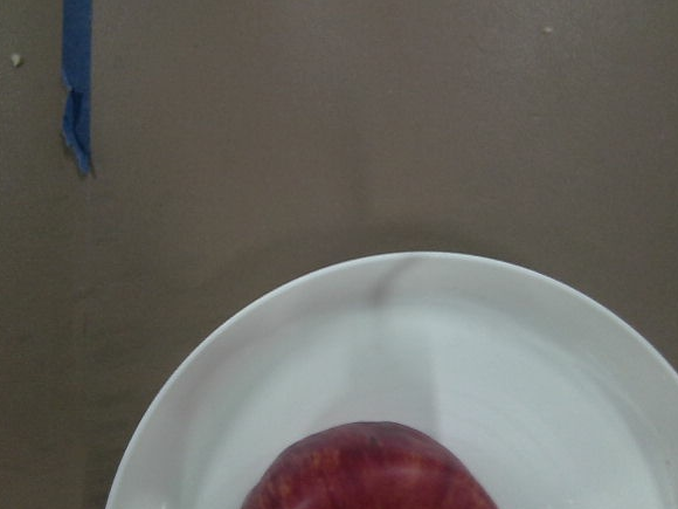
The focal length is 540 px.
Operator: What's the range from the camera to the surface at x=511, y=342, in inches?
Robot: 6.8
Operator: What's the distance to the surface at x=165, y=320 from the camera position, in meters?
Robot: 0.176
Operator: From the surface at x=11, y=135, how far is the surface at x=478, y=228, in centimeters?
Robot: 16.1
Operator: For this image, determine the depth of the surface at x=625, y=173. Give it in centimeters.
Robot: 18.7
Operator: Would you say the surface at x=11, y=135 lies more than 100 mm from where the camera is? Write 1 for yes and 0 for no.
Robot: 1
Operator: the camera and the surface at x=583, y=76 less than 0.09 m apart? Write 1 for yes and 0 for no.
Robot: 0
